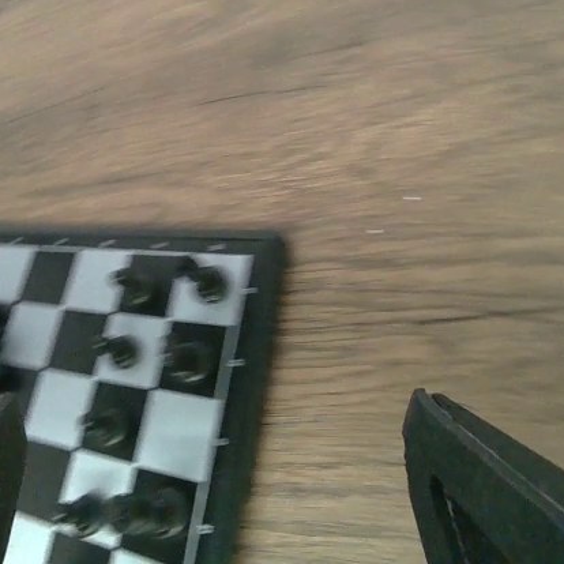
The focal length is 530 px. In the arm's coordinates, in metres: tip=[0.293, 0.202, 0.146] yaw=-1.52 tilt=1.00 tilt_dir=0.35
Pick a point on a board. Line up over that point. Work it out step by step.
Board: pixel (190, 447)
Where the gripper would land: (357, 480)
Error right in the image ≈ -0.061 m
Error up in the image ≈ 0.013 m
Image right, in the arm's axes = (cos(yaw), sin(yaw)) = (cos(-1.52), sin(-1.52)) = (0.051, -0.999)
Image up, in the arm's axes = (-sin(yaw), cos(yaw)) = (0.999, 0.051)
Move = error right * image right + error up * image up = -0.061 * (0.051, -0.999) + 0.013 * (0.999, 0.051) = (0.010, 0.062) m
Target = tip + move = (0.293, 0.202) + (0.010, 0.062) = (0.303, 0.264) m
Distance to move = sqrt(0.010^2 + 0.062^2) = 0.063 m
Already lined up (within 0.02 m)? 0.063 >= 0.02, so no
